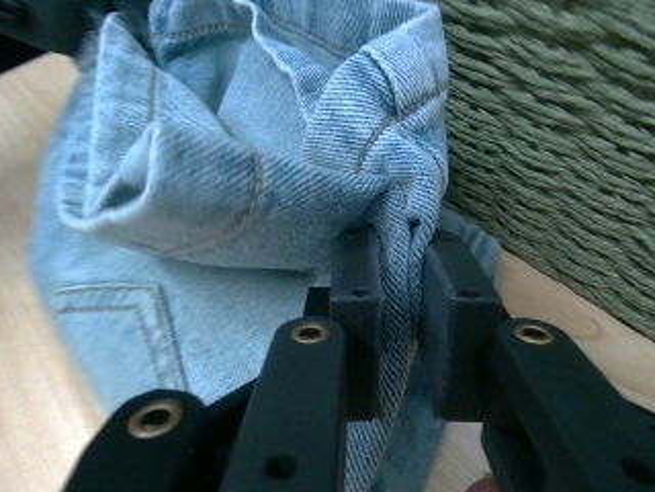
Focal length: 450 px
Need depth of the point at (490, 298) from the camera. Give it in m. Depth: 0.075 m.
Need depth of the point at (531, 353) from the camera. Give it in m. Depth: 0.064 m.
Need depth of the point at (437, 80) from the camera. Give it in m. Depth: 0.105 m.
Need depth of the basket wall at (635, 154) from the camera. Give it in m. Depth: 0.123 m.
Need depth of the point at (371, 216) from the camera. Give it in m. Depth: 0.107 m.
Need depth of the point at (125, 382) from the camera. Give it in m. Depth: 0.172 m.
